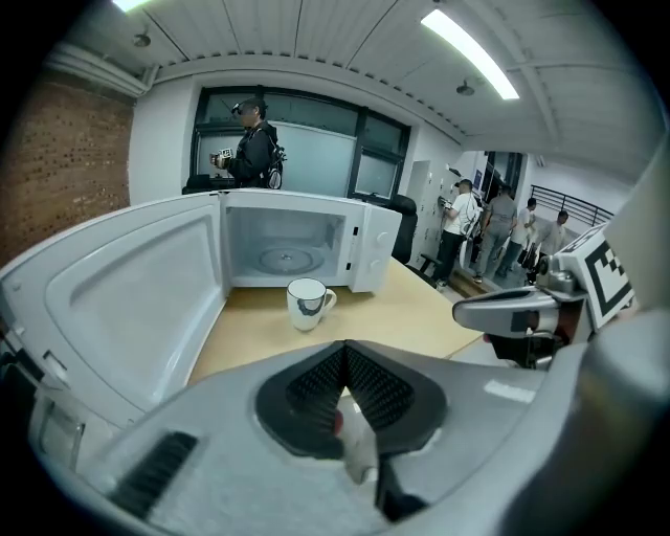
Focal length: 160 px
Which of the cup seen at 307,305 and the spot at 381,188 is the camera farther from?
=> The spot at 381,188.
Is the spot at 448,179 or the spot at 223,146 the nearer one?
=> The spot at 223,146.
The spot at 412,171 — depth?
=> Approximately 2.34 metres.
